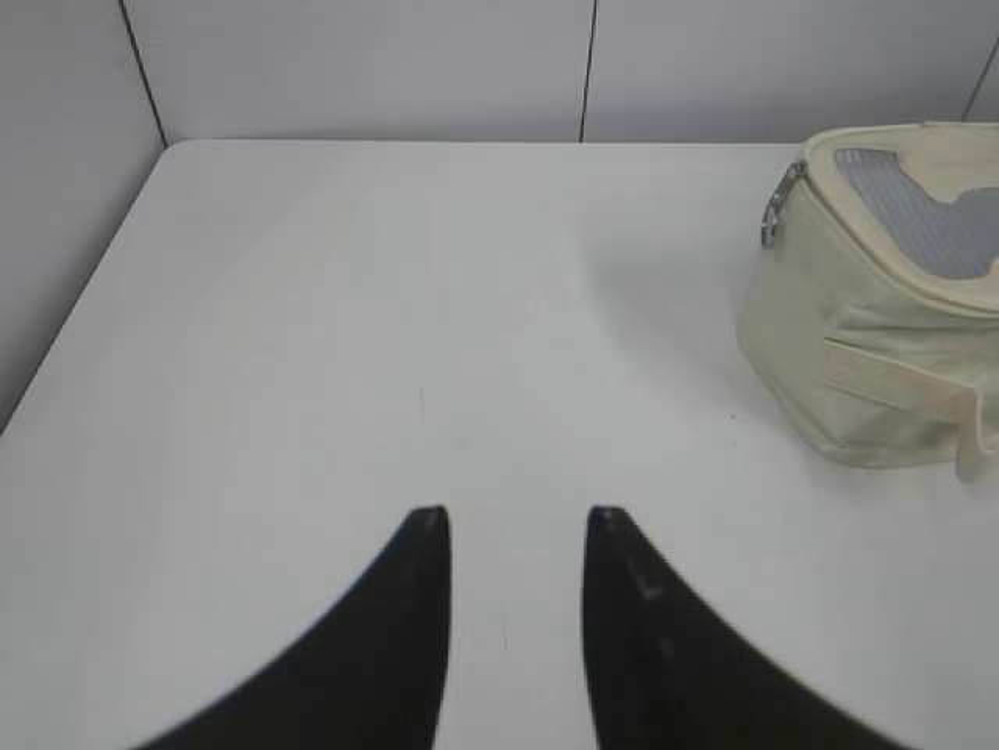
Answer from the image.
1. The gripper needs to line up with the bag located at (849, 338); what side-to-side move does that take?
right by 7.1 in
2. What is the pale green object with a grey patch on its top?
A fabric bag
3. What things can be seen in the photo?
A bag, a white surface and two dark gripper fingers
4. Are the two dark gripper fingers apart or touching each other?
The two gripper fingers are apart, with a gap between them.
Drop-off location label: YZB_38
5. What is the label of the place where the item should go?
YZB_38
